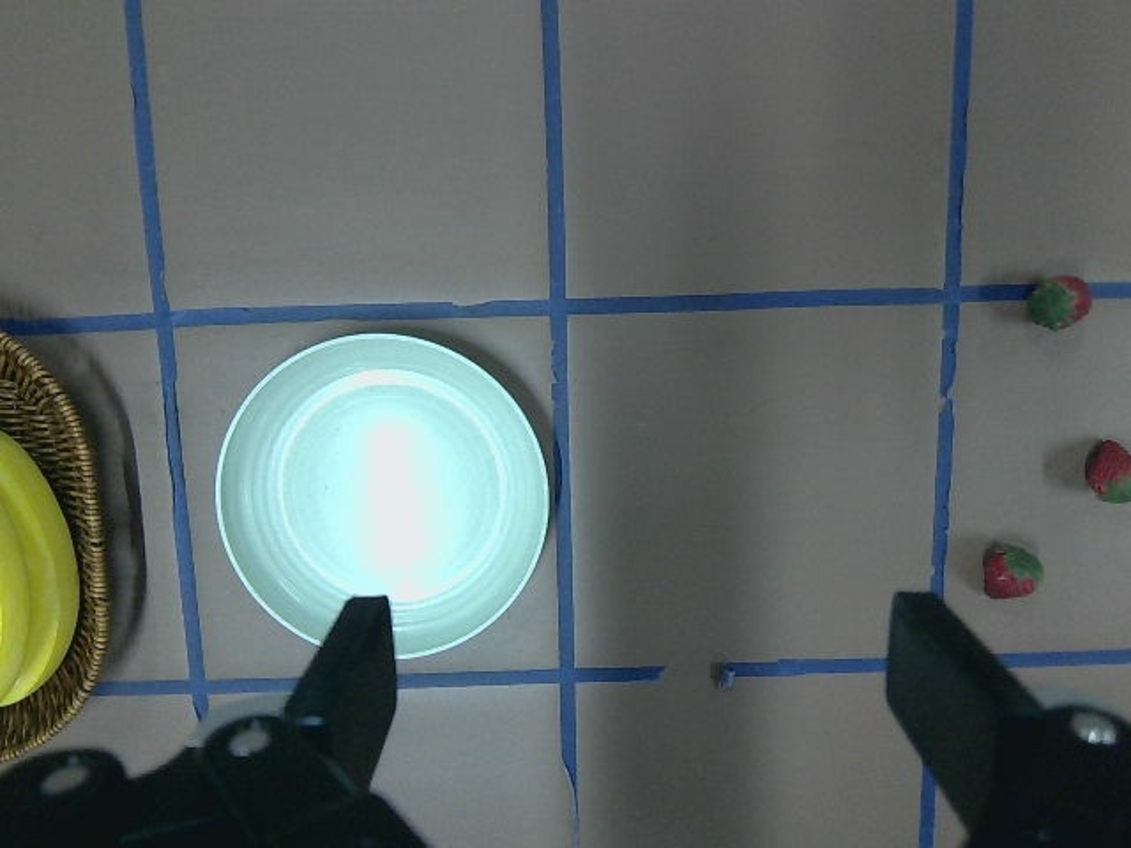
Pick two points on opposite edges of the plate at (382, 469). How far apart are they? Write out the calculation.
True size ≈ 19.8 cm
Edge pixels: (218, 463), (546, 522)
Size in the image = √((546 − 218)² + (522 − 463)²) = 333 px
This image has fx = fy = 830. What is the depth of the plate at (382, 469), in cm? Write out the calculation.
Distance = focal length × true size / size in the image = 830 × 19.8 / 333 = 49.4 cm
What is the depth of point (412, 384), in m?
0.493
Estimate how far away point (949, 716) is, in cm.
12.0
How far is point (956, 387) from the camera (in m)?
0.508
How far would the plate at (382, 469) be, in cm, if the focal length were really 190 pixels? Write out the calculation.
Distance = focal length × true size / size in the image = 190 × 19.8 / 333 = 11.3 cm
